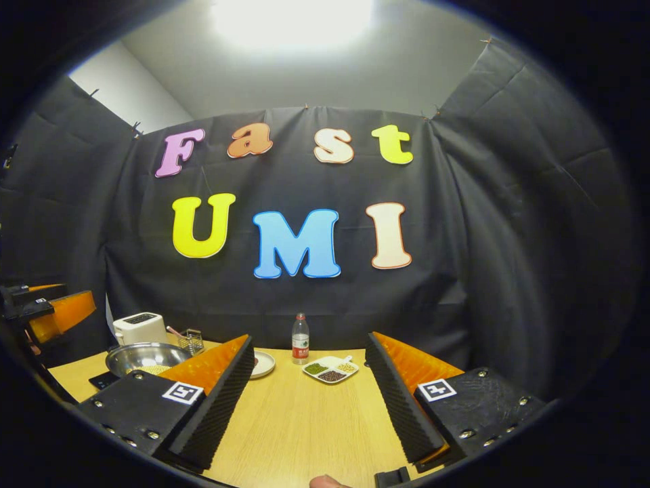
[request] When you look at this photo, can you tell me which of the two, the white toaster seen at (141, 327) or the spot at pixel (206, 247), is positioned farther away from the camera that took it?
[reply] spot at pixel (206, 247)
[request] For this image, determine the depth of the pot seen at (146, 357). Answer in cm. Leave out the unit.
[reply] 39.9
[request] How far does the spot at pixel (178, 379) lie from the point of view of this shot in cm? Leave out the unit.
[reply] 6.7
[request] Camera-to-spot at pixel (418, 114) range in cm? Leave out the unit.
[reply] 100.7
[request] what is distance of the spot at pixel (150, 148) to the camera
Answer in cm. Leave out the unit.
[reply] 80.8
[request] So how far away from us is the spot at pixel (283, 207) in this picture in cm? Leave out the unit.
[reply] 89.0
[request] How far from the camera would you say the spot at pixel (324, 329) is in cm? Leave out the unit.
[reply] 81.0
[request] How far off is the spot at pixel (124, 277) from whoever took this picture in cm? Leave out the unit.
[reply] 71.8
